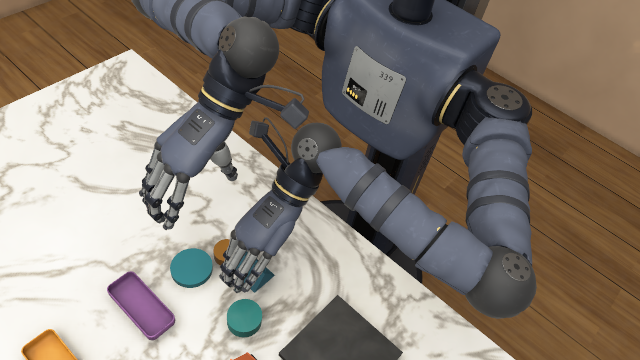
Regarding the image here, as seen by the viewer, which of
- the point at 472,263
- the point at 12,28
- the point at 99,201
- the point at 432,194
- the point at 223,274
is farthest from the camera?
the point at 12,28

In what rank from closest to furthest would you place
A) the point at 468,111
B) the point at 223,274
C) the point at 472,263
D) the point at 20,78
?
the point at 472,263
the point at 223,274
the point at 468,111
the point at 20,78

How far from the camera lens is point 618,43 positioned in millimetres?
2362

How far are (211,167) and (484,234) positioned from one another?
1.803 feet

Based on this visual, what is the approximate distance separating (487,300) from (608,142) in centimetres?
237.4

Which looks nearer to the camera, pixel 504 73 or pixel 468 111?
pixel 468 111

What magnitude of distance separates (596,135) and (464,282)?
2376mm

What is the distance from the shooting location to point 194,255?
0.877 meters

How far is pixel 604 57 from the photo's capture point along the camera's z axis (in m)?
2.437

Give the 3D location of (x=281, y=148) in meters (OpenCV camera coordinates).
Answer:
(-0.176, -0.144, 2.327)

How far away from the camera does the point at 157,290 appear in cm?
84.1

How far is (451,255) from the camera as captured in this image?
65.3 cm

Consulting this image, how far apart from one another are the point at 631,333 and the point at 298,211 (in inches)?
70.39

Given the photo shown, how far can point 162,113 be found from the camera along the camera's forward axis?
1.095 m

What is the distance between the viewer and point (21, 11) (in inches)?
107.15

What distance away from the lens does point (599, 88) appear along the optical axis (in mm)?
2532

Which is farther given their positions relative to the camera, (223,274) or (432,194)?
(432,194)

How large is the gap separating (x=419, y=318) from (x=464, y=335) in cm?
7.9

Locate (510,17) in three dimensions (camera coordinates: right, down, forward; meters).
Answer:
(0.991, -0.845, 2.650)

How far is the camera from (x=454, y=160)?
2410 millimetres

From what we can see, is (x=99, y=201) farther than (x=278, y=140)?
No

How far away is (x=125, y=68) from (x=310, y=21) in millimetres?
455

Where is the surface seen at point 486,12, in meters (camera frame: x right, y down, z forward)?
(0.891, -0.896, 2.726)
